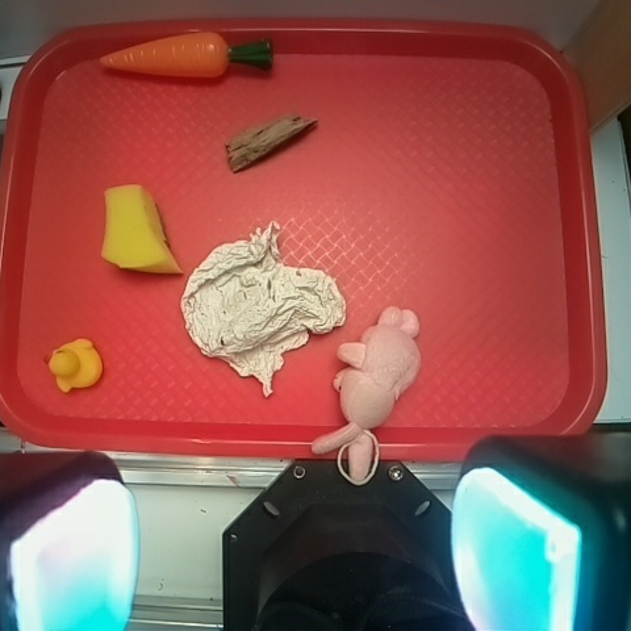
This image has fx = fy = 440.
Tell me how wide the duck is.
~3.1 cm
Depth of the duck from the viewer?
~28.1 cm
